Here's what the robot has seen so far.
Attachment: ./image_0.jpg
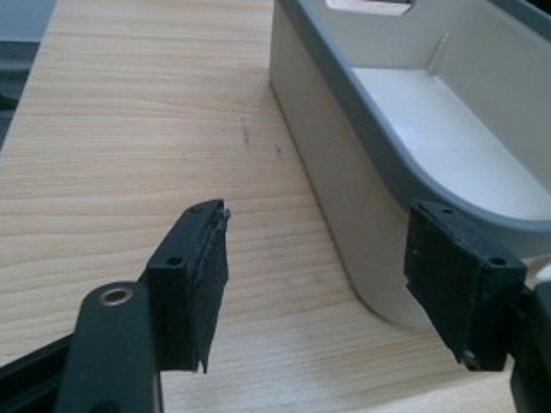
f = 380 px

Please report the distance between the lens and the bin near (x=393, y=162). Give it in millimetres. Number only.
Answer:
130
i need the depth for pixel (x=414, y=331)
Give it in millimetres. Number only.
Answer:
181
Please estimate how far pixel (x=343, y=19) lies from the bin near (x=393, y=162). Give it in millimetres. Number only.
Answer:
237
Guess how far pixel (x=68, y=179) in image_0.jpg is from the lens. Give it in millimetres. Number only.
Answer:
215
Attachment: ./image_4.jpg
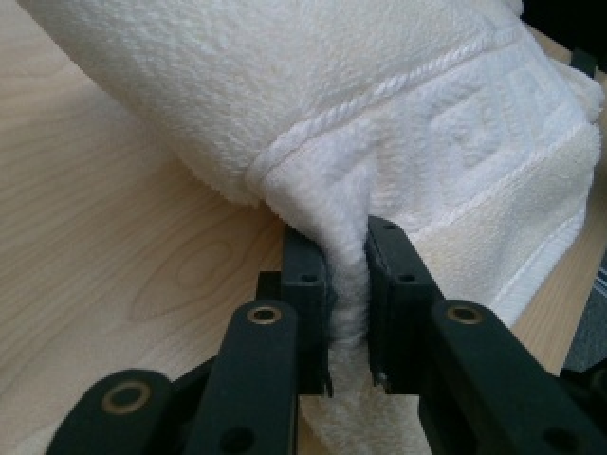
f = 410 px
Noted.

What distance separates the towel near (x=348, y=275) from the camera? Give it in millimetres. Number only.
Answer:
93
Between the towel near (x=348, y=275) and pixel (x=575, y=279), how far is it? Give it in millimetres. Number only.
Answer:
161
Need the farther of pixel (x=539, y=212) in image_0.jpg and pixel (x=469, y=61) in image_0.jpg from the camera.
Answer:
pixel (x=469, y=61) in image_0.jpg
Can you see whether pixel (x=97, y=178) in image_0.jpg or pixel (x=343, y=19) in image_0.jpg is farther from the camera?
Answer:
pixel (x=343, y=19) in image_0.jpg
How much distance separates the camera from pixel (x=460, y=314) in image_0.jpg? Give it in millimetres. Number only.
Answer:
77
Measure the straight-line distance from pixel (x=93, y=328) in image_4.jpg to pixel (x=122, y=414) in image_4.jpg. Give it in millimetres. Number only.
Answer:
91
